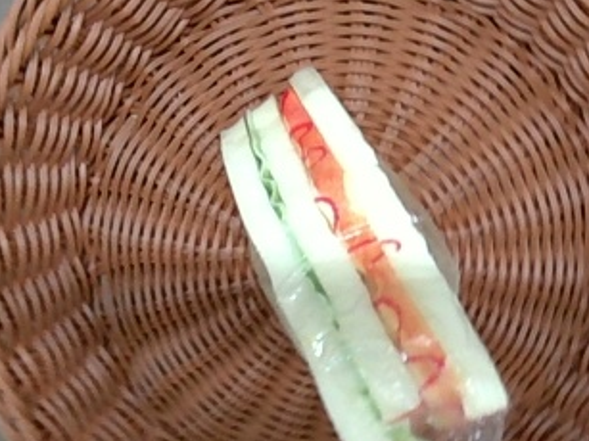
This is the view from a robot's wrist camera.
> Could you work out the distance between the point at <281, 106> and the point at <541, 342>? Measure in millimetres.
145
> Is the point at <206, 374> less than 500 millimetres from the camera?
Yes
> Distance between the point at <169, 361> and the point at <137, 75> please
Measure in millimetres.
120
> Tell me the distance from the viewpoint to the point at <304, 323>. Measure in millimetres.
230
